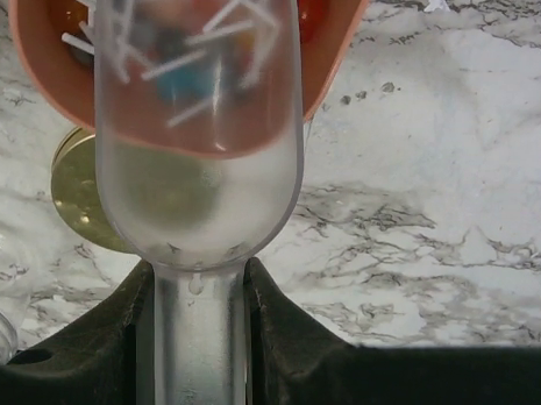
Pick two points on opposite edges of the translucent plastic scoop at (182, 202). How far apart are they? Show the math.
True size ≈ 5.7 cm
Edges: (104, 207), (295, 195)
Apparent size = sqrt((295 - 104)^2 + (207 - 195)^2) = 191 px
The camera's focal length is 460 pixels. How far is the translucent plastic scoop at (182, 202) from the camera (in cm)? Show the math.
Depth = focal length * true size / apparent size = 460 * 5.7 / 191 = 13.7 cm
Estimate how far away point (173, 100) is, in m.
0.130
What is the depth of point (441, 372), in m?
0.032
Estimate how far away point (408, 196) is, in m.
0.247
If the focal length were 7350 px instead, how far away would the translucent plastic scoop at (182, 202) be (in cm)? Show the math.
Depth = focal length * true size / apparent size = 7350 * 5.7 / 191 = 219.3 cm
